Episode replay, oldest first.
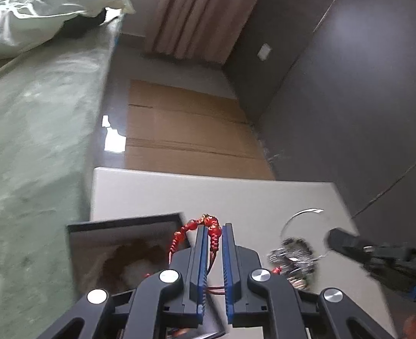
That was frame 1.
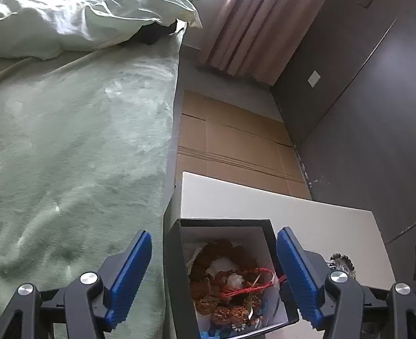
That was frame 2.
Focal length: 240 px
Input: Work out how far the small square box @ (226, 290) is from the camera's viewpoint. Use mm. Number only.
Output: 207
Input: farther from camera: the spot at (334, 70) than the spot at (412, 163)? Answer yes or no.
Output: yes
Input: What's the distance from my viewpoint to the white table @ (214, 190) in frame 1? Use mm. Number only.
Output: 326
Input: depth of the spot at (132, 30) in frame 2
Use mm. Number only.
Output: 476
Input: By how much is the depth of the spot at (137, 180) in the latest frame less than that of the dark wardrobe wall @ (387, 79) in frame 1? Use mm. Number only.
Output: 305
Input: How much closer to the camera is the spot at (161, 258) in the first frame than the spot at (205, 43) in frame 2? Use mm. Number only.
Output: 1193
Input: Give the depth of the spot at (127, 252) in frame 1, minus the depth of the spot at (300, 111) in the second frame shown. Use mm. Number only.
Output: -1130
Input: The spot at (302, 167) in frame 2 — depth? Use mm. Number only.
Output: 1240
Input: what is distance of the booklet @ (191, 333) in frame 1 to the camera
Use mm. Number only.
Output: 177
